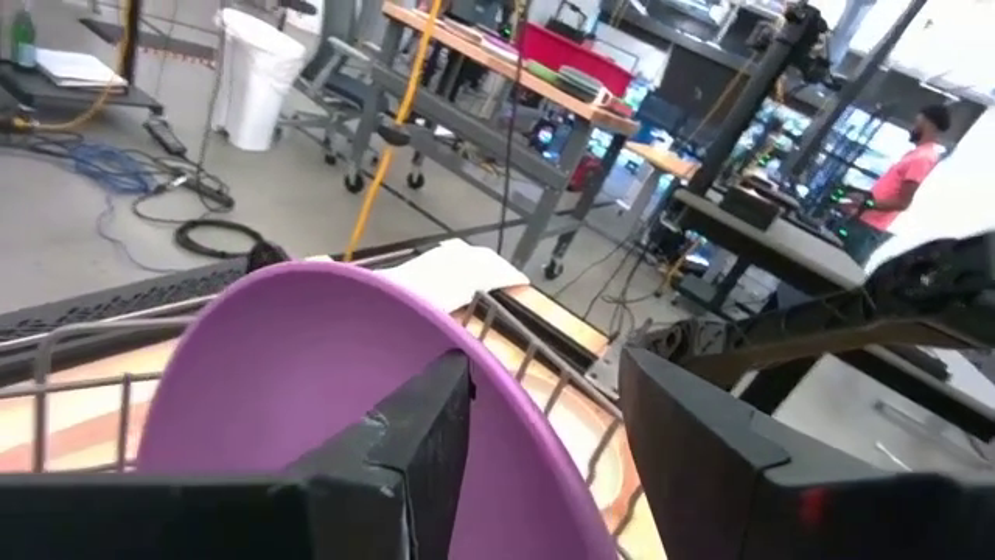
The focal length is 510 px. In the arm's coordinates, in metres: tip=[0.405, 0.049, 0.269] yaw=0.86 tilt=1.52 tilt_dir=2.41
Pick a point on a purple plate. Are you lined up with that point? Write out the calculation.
Purple plate: pixel (327, 374)
Spot straight below the gripper: (510, 437)
Error right in the image ≈ -0.048 m
Error up in the image ≈ 0.044 m
Image right, in the arm's axes = (cos(yaw), sin(yaw)) = (cos(0.86), sin(0.86)) = (0.652, 0.758)
Image up, in the arm's axes = (-sin(yaw), cos(yaw)) = (-0.758, 0.652)
Move = error right × image right + error up × image up = -0.048 × (0.652, 0.758) + 0.044 × (-0.758, 0.652) = (-0.065, -0.008) m
Goal = tip + move = (0.405, 0.049) + (-0.065, -0.008) = (0.340, 0.041) m
Length of the move = √((-0.065)² + (-0.008)²) = 0.065 m
Lined up (within 0.02 m)? 0.065 ≥ 0.02, so no
